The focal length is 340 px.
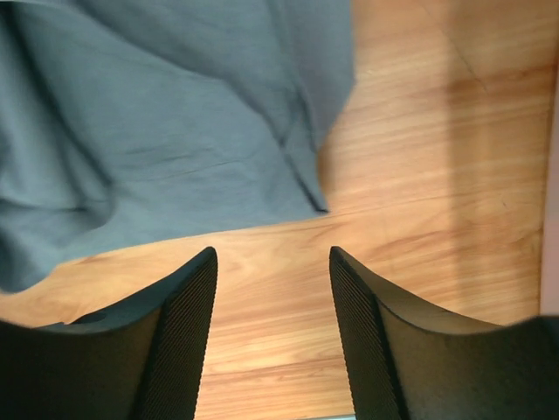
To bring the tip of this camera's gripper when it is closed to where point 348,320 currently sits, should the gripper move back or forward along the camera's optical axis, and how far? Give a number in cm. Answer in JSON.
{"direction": "back", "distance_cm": 3.2}

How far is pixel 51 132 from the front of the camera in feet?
0.597

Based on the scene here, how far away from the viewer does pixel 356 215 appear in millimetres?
225

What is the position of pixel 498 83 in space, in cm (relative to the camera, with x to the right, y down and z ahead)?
(12.4, -7.0, 18.7)

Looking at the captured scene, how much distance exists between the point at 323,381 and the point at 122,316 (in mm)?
256

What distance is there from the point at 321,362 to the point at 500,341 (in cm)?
26.2

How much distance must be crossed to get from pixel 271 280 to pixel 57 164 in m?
0.155

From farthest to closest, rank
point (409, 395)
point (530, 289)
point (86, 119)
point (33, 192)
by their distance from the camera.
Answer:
point (530, 289) > point (86, 119) > point (33, 192) > point (409, 395)

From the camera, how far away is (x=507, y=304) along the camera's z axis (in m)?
0.242

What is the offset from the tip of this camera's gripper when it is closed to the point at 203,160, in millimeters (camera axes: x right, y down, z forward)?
(-44, -50, 60)

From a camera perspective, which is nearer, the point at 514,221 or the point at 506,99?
the point at 506,99

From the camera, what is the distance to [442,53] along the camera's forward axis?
0.183m

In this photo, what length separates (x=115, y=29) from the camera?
183 millimetres

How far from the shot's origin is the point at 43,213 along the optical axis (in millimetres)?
187

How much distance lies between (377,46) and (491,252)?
6.10 inches

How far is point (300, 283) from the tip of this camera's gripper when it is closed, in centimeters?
10.8

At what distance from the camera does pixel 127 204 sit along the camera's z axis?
0.746 feet

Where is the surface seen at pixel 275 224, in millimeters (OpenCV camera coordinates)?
(0, 11, 232)

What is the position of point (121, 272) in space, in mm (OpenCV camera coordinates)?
(-118, 49, 259)

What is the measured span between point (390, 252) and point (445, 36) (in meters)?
0.134

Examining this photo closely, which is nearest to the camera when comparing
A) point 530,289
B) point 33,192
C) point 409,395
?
point 409,395

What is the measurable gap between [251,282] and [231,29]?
0.167m

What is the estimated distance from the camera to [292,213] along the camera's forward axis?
0.220 m

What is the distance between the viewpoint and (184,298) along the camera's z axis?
0.099m

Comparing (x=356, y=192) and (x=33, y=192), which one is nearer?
(x=33, y=192)

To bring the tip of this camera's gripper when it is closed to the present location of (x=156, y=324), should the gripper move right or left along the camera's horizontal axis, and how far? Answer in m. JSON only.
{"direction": "left", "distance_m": 0.026}

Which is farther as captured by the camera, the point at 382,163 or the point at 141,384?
the point at 382,163
